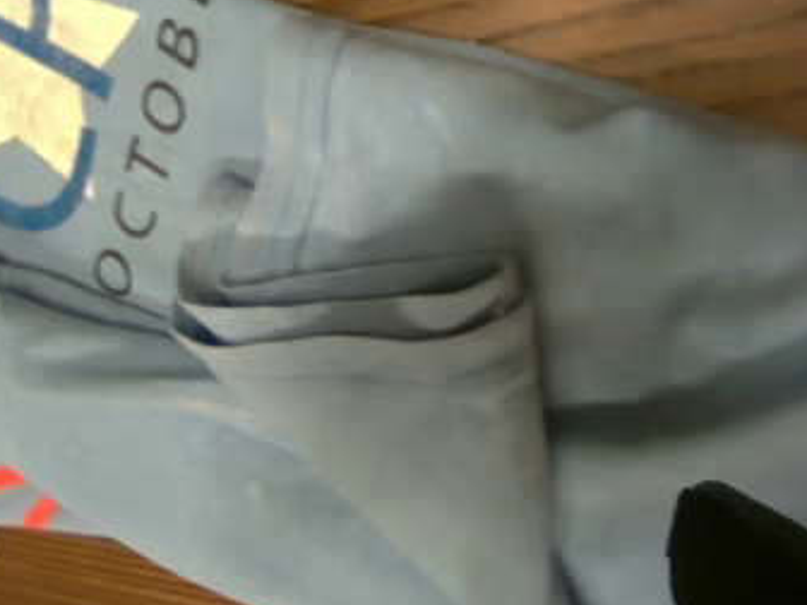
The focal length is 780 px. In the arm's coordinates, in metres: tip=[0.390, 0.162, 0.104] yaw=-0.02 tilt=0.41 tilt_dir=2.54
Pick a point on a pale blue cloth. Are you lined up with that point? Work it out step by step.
Pale blue cloth: pixel (404, 298)
Where the gripper would land: (468, 304)
Offset right in the image ≈ -0.016 m
Offset up in the image ≈ -0.001 m
Image right, in the arm's axes = (cos(yaw), sin(yaw)) = (cos(-0.02), sin(-0.02)) = (1.000, -0.020)
Image up, in the arm's axes = (-sin(yaw), cos(yaw)) = (0.020, 1.000)
Move = offset right × image right + offset up × image up = -0.016 × (1.000, -0.020) + (-0.001) × (0.020, 1.000) = (-0.016, -0.001) m
Target = tip + move = (0.390, 0.162) + (-0.016, -0.001) = (0.374, 0.161) m
Length of the move = √((-0.016)² + (-0.001)²) = 0.016 m
Lined up (within 0.02 m)? 0.016 < 0.02, so yes
